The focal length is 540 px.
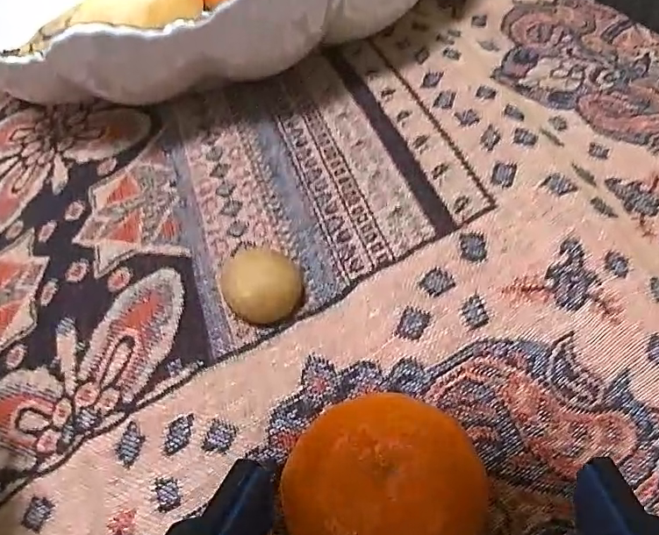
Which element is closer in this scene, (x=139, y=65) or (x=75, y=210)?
(x=139, y=65)

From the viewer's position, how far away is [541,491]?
0.403 feet

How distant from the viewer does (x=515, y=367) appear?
14.4 centimetres

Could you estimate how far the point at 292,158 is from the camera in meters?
0.201

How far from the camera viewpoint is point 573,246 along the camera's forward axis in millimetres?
159

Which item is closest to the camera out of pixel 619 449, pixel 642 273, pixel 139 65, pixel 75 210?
pixel 619 449

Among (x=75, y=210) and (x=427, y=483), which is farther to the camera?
(x=75, y=210)

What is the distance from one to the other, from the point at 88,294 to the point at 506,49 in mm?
202

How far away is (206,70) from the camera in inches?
7.55

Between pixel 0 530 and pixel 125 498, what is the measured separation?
0.048 metres

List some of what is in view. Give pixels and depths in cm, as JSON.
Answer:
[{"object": "patterned tablecloth", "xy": [590, 246], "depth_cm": 15.8}, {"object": "small tan round fruit", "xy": [263, 285], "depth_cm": 15.0}, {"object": "mandarin", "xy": [384, 495], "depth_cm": 9.7}]

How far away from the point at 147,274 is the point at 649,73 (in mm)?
237

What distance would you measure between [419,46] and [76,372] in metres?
0.194

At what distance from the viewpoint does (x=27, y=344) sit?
16.6cm

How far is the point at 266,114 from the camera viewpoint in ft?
0.716

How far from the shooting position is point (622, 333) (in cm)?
14.2

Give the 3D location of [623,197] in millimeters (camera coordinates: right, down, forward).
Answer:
(105, -27, 175)

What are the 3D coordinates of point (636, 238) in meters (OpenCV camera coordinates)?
(0.101, -0.012, 0.159)
